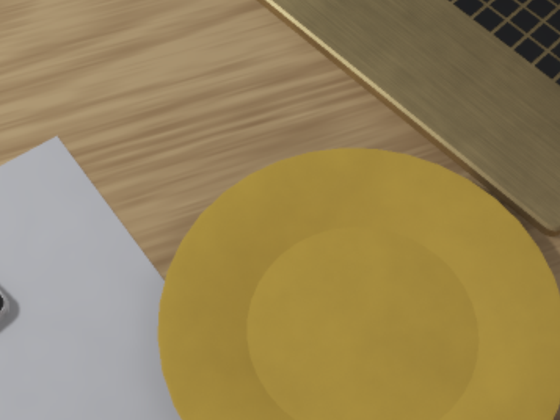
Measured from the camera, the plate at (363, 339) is 0.64 metres away.
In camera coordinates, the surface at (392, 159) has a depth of 0.69 metres.
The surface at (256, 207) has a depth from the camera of 0.67 metres.
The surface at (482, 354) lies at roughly 0.63 metres from the camera.
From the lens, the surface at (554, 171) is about 0.69 metres away.
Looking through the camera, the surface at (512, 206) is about 0.69 metres away.
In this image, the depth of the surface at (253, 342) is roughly 0.63 metres.
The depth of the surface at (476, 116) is 0.71 metres.
